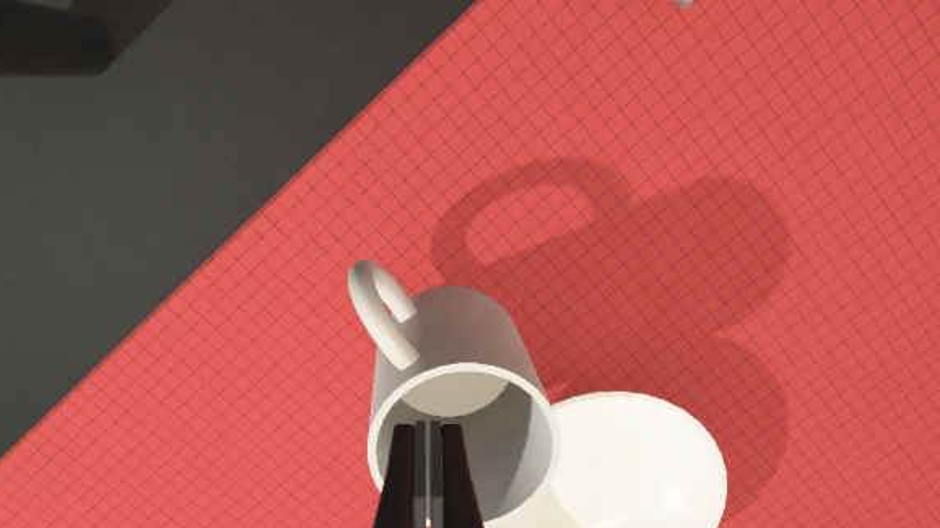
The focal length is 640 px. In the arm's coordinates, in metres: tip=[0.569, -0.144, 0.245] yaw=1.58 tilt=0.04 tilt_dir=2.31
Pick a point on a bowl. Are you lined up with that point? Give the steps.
Bowl: pixel (618, 496)
Where the gripper would land: (416, 262)
Error right in the image ≈ 0.105 m
Error up in the image ≈ -0.128 m
Image right, in the arm's axes = (cos(yaw), sin(yaw)) = (cos(1.58), sin(1.58)) = (-0.009, 1.000)
Image up, in the arm's axes = (-sin(yaw), cos(yaw)) = (-1.000, -0.009)
Move = error right × image right + error up × image up = 0.105 × (-0.009, 1.000) + (-0.128) × (-1.000, -0.009) = (0.127, 0.106) m
Target = tip + move = (0.569, -0.144) + (0.127, 0.106) = (0.696, -0.038) m
Distance to move = √(0.127² + 0.106²) = 0.165 m
Lined up (within 0.02 m)? 0.165 ≥ 0.02, so no
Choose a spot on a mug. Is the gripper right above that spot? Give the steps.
Mug: pixel (472, 400)
Where the gripper would land: (416, 262)
Error right in the image ≈ 0.027 m
Error up in the image ≈ -0.070 m
Image right, in the arm's axes = (cos(yaw), sin(yaw)) = (cos(1.58), sin(1.58)) = (-0.009, 1.000)
Image up, in the arm's axes = (-sin(yaw), cos(yaw)) = (-1.000, -0.009)
Move = error right × image right + error up × image up = 0.027 × (-0.009, 1.000) + (-0.070) × (-1.000, -0.009) = (0.070, 0.028) m
Target = tip + move = (0.569, -0.144) + (0.070, 0.028) = (0.639, -0.116) m
Distance to move = √(0.070² + 0.028²) = 0.075 m
Lined up (within 0.02 m)? 0.075 ≥ 0.02, so no
